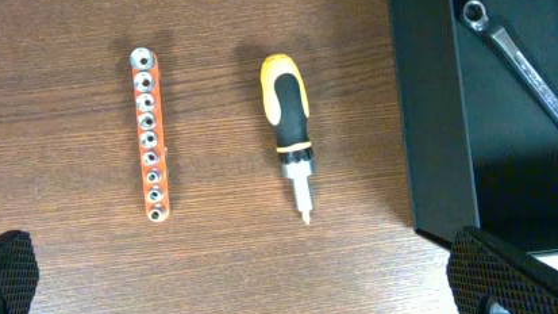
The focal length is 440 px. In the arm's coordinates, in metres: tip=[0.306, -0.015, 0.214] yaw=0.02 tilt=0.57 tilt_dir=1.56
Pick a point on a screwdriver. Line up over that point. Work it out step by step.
Screwdriver: pixel (285, 96)
Going straight down, the gripper lands at: (237, 180)
Offset right in the image ≈ 0.031 m
Offset up in the image ≈ 0.057 m
Image right, in the arm's axes = (cos(yaw), sin(yaw)) = (cos(0.02), sin(0.02)) = (1.000, 0.020)
Image up, in the arm's axes = (-sin(yaw), cos(yaw)) = (-0.020, 1.000)
Move = offset right × image right + offset up × image up = 0.031 × (1.000, 0.020) + 0.057 × (-0.020, 1.000) = (0.030, 0.058) m
Target = tip + move = (0.306, -0.015) + (0.030, 0.058) = (0.336, 0.043) m
Length of the move = √(0.030² + 0.058²) = 0.065 m
Lined up to begin with (within 0.02 m)? 0.065 ≥ 0.02, so no
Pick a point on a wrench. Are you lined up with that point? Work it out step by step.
Wrench: pixel (474, 14)
Going straight down, the gripper lands at: (237, 180)
Offset right in the image ≈ 0.179 m
Offset up in the image ≈ 0.125 m
Image right, in the arm's axes = (cos(yaw), sin(yaw)) = (cos(0.02), sin(0.02)) = (1.000, 0.020)
Image up, in the arm's axes = (-sin(yaw), cos(yaw)) = (-0.020, 1.000)
Move = offset right × image right + offset up × image up = 0.179 × (1.000, 0.020) + 0.125 × (-0.020, 1.000) = (0.176, 0.129) m
Target = tip + move = (0.306, -0.015) + (0.176, 0.129) = (0.482, 0.114) m
Length of the move = √(0.176² + 0.129²) = 0.218 m
Lined up (within 0.02 m)? 0.218 ≥ 0.02, so no
